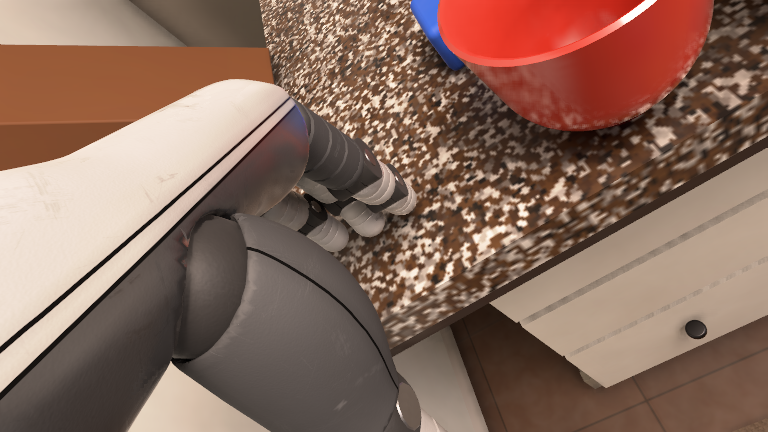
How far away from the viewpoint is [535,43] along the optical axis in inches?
10.53

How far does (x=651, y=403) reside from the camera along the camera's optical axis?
96.9 cm

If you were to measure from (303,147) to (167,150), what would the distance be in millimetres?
55

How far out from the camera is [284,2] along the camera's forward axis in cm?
56.1

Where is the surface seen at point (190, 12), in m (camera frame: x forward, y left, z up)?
(0.920, 0.364, 0.383)

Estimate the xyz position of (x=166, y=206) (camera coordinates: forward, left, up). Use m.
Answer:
(0.095, 0.042, 0.002)

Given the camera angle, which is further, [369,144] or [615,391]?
[615,391]

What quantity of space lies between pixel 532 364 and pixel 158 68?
1.006 metres

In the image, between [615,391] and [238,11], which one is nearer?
[238,11]

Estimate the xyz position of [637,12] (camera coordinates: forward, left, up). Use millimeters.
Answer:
(161, -83, 67)

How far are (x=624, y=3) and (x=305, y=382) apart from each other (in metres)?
0.246

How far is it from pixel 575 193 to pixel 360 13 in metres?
0.293

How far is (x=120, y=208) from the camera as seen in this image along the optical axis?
0.088 meters

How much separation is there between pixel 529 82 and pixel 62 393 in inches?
6.98

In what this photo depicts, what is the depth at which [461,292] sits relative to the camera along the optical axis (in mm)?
278

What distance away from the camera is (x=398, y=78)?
37.1 cm

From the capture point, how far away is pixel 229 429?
54.2 centimetres

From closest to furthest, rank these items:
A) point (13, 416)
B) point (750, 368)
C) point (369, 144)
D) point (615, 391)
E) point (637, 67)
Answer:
point (13, 416) < point (637, 67) < point (369, 144) < point (750, 368) < point (615, 391)

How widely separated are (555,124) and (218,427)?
0.486m

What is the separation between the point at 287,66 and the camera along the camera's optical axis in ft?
1.595

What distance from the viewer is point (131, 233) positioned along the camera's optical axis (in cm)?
8.7

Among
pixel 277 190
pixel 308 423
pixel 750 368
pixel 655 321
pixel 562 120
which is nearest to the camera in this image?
pixel 308 423

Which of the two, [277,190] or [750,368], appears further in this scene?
[750,368]
